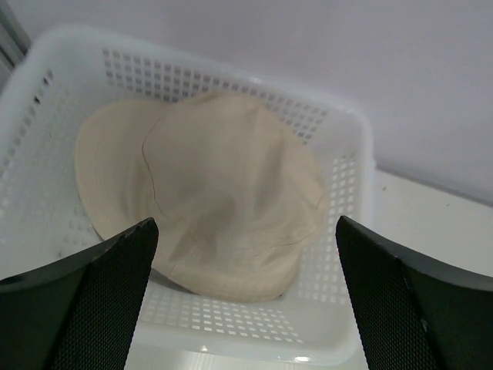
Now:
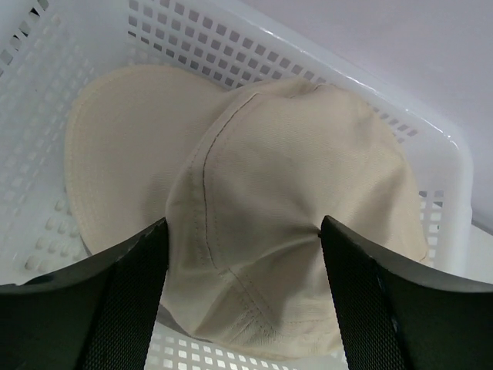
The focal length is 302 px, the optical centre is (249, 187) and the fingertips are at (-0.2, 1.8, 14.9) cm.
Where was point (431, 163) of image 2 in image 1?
[343, 133]
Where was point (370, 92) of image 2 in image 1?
[284, 92]
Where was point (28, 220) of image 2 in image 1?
[57, 223]
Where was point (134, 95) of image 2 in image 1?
[114, 121]
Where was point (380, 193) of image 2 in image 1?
[271, 157]
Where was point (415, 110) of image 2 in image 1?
[319, 97]
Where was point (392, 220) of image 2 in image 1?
[283, 173]
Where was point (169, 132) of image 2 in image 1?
[139, 140]
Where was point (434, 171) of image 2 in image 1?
[346, 139]
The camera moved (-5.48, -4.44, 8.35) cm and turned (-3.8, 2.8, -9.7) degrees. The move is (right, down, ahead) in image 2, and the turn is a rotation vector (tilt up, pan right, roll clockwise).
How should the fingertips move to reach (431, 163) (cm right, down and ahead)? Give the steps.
Match in image 1: (343, 133)
Lens distortion: small
Corrected for the turn = (343, 133) rotated by (3.8, -2.8, 9.7) degrees = (338, 129)
Parallax in x = 338 - 431 = -93 px
Pixels from centre = 338 - 249 = 89 px
Depth = (focal length * move right - pixels from centre * move ahead) / parallax = (302 * (-5.48) - 89 * 8.35) / (-93) = (-1654.96 - 743.15) / (-93) = -2398.11 / (-93) = 25.8 cm
Right of the camera ~ 15.8 cm
Down from the camera ~ -2.1 cm
From the fingertips = (right, down, depth) - fingertips = (15.8, -2.1, 25.8) - (-0.2, 1.8, 14.9) = (16.0, -3.9, 10.9) cm
Between the fingers? no
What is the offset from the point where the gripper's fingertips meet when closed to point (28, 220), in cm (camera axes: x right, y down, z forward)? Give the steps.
Match in image 1: (57, 223)
Lens distortion: small
Corrected for the turn = (57, 223) rotated by (3.8, -2.8, 9.7) degrees = (34, 169)
Parallax in y = 169 - 220 = -51 px
Pixels from centre = 169 - 187 = -18 px
Depth = (focal length * move down - pixels from centre * move ahead) / parallax = (302 * (-4.44) - (-18) * 8.35) / (-51) = (-1340.88 - (-150.3)) / (-51) = -1190.58 / (-51) = 23.3 cm
Right of the camera ~ -17.2 cm
Down from the camera ~ 2.6 cm
From the fingertips = (right, down, depth) - fingertips = (-17.2, 2.6, 23.3) - (-0.2, 1.8, 14.9) = (-17.0, 0.8, 8.4) cm
Between the fingers? no
